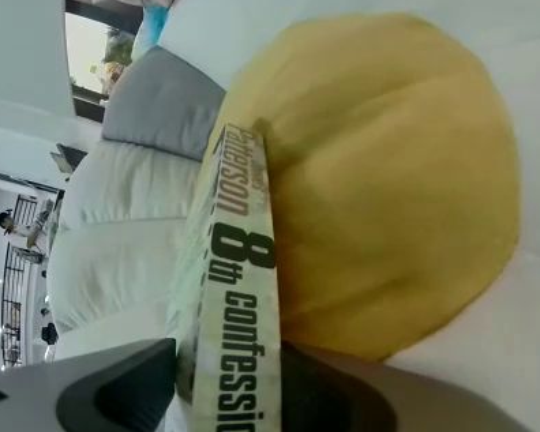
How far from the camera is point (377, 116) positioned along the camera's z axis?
109 mm

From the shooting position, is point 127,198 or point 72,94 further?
point 72,94

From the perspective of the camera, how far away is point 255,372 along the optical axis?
2.68 inches

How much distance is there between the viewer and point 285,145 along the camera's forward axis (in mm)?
155

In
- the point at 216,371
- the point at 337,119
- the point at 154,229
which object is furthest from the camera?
the point at 154,229

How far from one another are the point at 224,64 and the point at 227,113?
0.129 m

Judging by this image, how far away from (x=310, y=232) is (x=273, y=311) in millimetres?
49

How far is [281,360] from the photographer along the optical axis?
77 millimetres

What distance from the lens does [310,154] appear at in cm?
13.6

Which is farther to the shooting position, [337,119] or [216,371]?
[337,119]

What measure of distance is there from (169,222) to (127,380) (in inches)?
13.20

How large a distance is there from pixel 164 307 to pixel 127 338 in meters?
0.074

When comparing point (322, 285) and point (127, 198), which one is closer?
point (322, 285)

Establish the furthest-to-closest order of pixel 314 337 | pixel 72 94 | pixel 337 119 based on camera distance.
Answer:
pixel 72 94, pixel 337 119, pixel 314 337

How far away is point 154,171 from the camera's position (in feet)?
1.178

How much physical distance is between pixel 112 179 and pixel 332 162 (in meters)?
0.413

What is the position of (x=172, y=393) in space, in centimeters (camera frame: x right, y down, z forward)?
(-4.2, 8.2, 6.8)

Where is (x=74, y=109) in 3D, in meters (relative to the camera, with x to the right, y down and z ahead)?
(-1.215, -0.752, 0.912)

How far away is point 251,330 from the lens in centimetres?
7.9

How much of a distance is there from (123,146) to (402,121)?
0.480m

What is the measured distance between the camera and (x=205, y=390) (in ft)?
0.187

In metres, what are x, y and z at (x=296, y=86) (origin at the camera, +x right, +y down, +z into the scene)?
(0.025, -0.107, 0.161)

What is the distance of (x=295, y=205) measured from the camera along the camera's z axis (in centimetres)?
13.0
